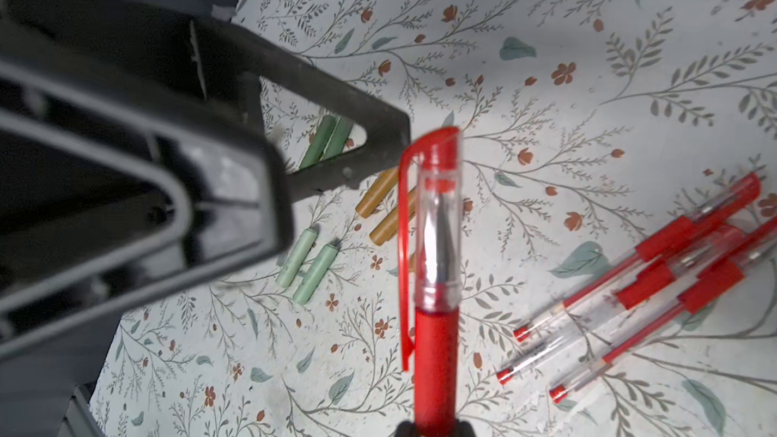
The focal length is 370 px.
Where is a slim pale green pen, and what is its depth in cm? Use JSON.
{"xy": [327, 254], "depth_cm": 31.9}
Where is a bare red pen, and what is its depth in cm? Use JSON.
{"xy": [436, 150], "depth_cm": 7.7}
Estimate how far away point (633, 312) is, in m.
0.204
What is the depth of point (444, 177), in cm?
7.7
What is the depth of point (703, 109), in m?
0.210
